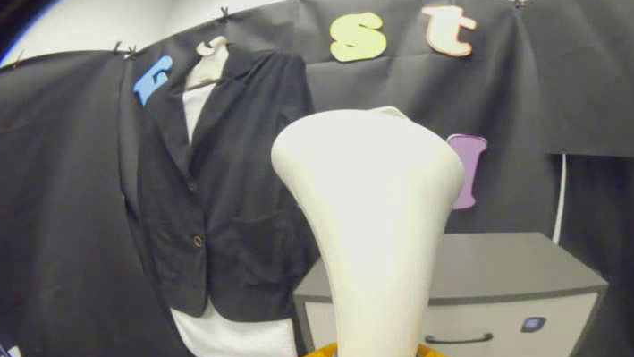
Q: distance between the white shirt near 239,343 and the grey drawer cabinet near 506,306?
Answer: 54.5 centimetres
Q: distance between pixel 505,180 and pixel 488,63?
Answer: 48.4 centimetres
Q: distance between pixel 195,232 and pixel 165,168?
Answer: 16.3 centimetres
Q: distance between pixel 269,47 and pixel 379,295?
Answer: 105.7 centimetres
Is pixel 488,63 in excess of 130 centimetres from the lens?
Answer: no
I need to know which of pixel 269,47 and the white shirt near 239,343 is farther from the camera.
Answer: pixel 269,47
whether pixel 256,125 is farther from the viewer than the grey drawer cabinet near 506,306
Answer: yes
Which is the more faraway one, pixel 165,168 or pixel 505,180?
Answer: pixel 505,180
